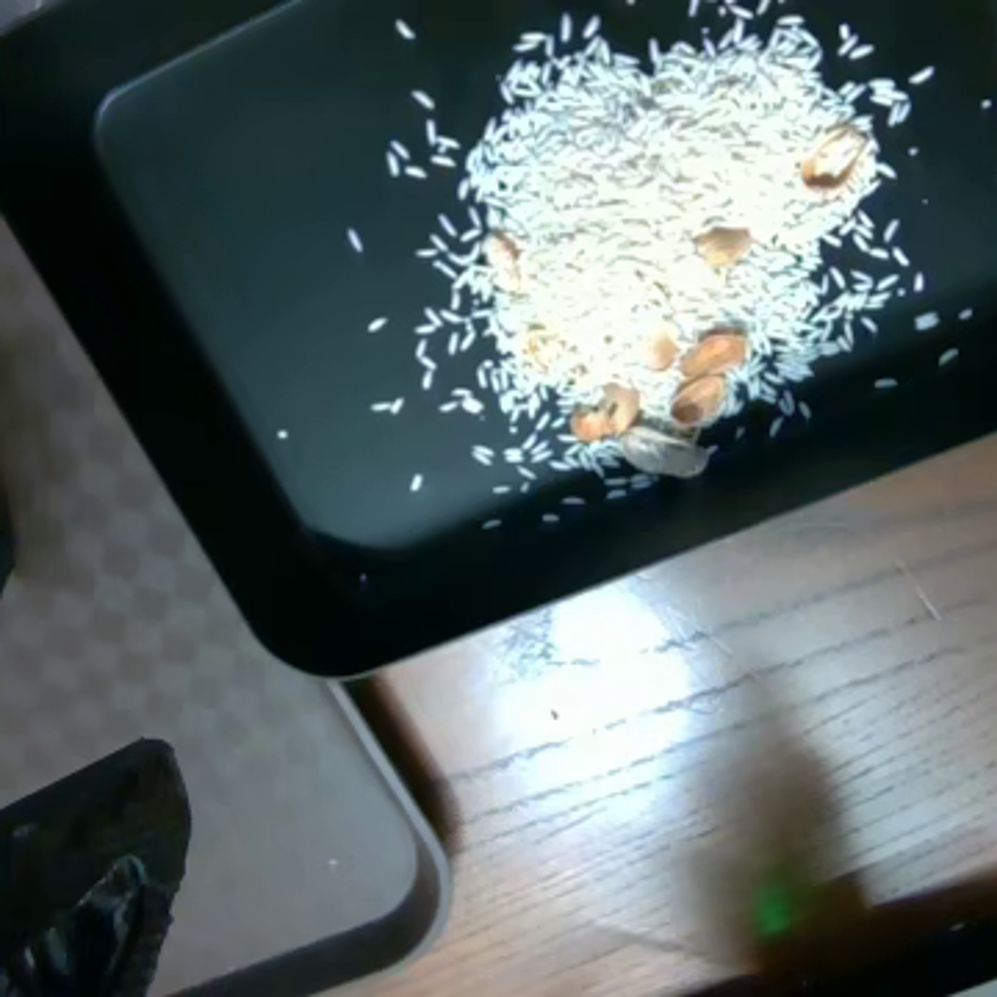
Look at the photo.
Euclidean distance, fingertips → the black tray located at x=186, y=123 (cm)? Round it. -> 24 cm
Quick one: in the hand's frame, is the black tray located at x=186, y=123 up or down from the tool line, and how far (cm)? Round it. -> up by 6 cm
